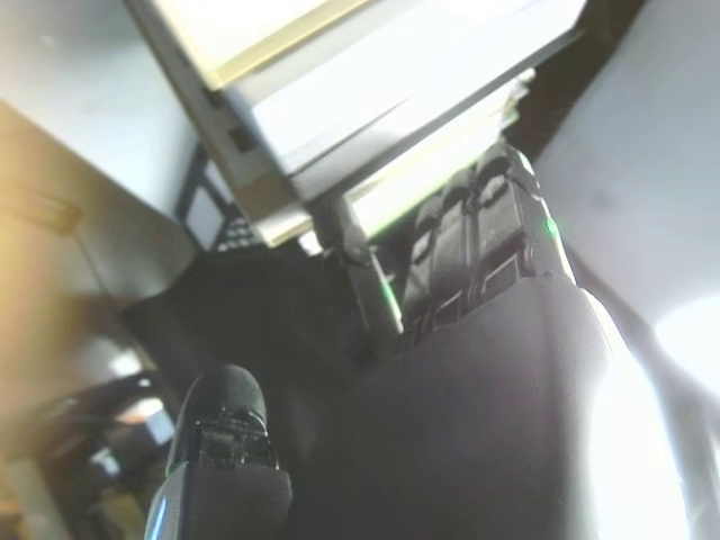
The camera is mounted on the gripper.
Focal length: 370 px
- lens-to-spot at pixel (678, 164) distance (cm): 25.2
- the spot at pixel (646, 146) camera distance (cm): 26.6
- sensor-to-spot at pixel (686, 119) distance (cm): 23.2
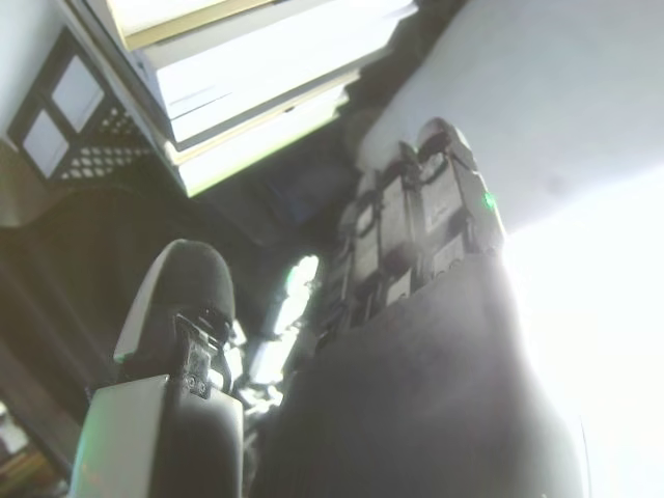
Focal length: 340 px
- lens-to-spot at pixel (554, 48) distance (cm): 23.6
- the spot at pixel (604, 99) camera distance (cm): 22.8
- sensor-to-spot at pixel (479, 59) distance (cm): 28.0
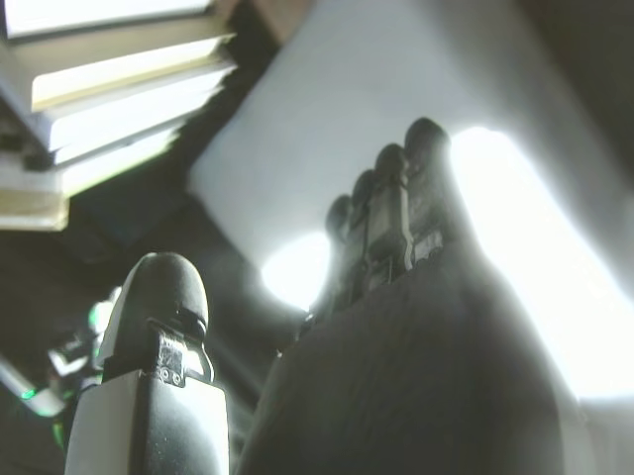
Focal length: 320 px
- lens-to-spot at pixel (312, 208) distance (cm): 46.7
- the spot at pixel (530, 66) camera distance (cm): 33.2
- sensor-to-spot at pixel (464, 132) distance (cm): 34.1
